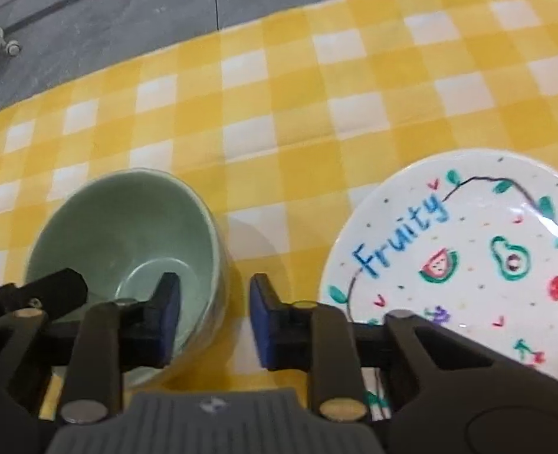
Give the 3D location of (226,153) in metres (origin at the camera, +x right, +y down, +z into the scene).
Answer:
(-0.029, -0.041, 0.244)

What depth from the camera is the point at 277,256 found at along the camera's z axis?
213 mm

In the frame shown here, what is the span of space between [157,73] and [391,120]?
0.16m

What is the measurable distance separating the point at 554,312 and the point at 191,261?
160 mm

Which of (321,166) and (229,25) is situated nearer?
(321,166)

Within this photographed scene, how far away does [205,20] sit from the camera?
0.90 metres

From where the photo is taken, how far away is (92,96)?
0.963ft

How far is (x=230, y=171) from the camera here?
239 mm

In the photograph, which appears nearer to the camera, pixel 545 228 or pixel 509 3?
pixel 545 228

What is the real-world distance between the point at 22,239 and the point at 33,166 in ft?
0.19

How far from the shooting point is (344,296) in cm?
18.6

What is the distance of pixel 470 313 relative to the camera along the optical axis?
17.5 centimetres

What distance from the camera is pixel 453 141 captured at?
214 millimetres

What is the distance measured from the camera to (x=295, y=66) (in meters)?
0.26

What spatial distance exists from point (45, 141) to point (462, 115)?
278 millimetres

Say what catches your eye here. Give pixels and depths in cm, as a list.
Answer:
- white plate [488,265]: 18.1 cm
- bowl [128,242]: 18.8 cm

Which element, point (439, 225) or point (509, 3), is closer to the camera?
point (439, 225)

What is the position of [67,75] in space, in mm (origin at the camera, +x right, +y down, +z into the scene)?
(-511, -366, 946)
